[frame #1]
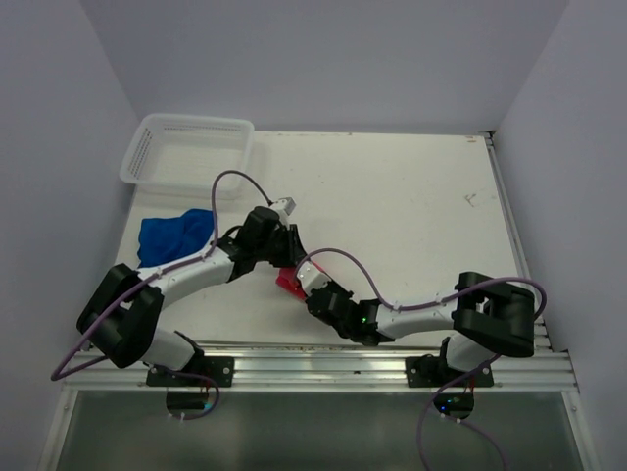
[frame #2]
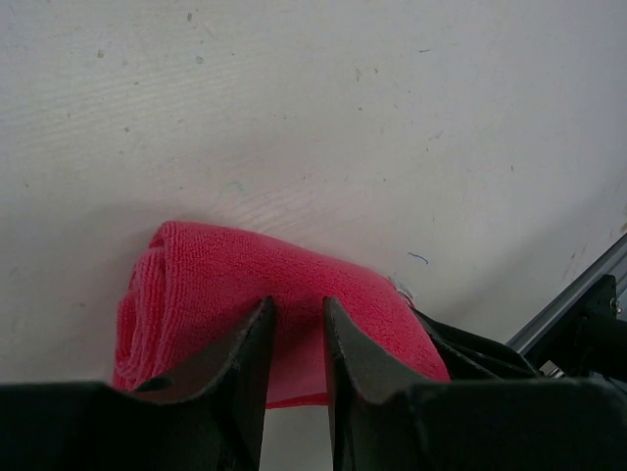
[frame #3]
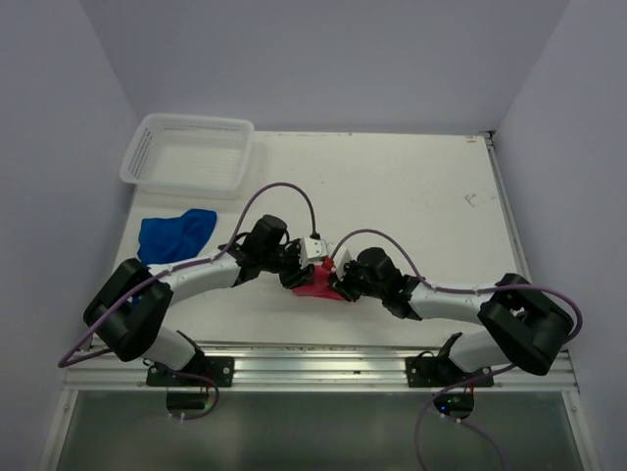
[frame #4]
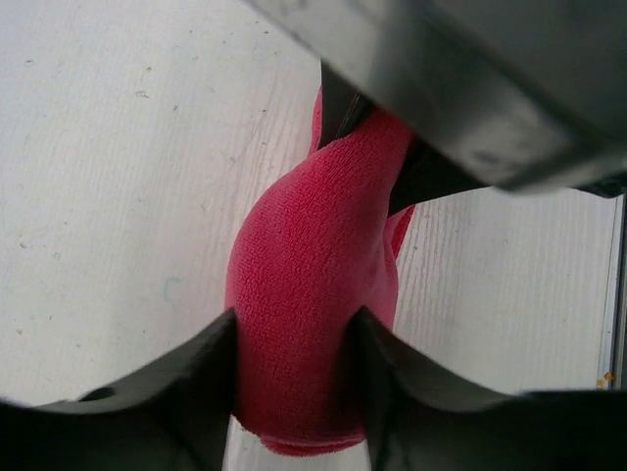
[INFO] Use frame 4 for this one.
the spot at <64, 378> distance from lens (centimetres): 19.2
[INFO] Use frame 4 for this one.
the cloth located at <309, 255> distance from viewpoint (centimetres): 12.3
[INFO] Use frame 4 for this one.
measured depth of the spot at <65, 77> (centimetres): 20.8
